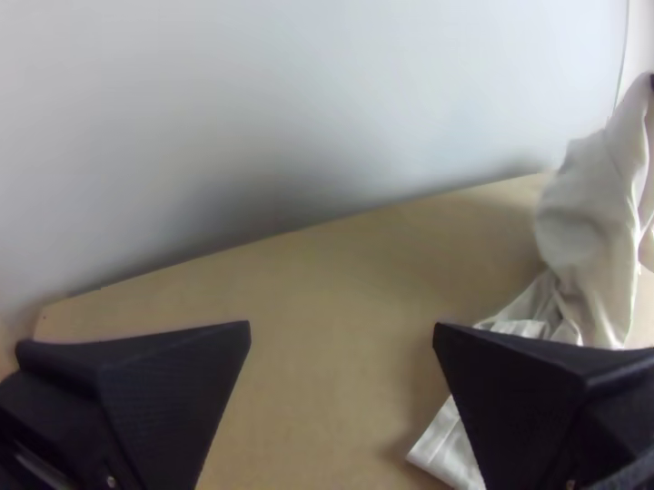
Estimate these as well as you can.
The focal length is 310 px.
Query: Depth to the spot at (452,259), please. [centimeters]
Result: 36.6
Query: What's the z-distance of the spot at (511,110) from the camera? [centimeters]
Result: 53.7
Query: Roughly how far is the spot at (203,277) from the spot at (452,259) in the actual scene? [centimeters]
Result: 31.9
Query: Taking the spot at (411,445) as the closer one, how much farther is the spot at (153,67)? [centimeters]
Result: 11.1
Query: What's the distance between the spot at (411,445) and the spot at (155,33)? [centimeters]
Result: 54.0
Query: camera to the spot at (155,33) distance pls
[centimeters]
Result: 29.6
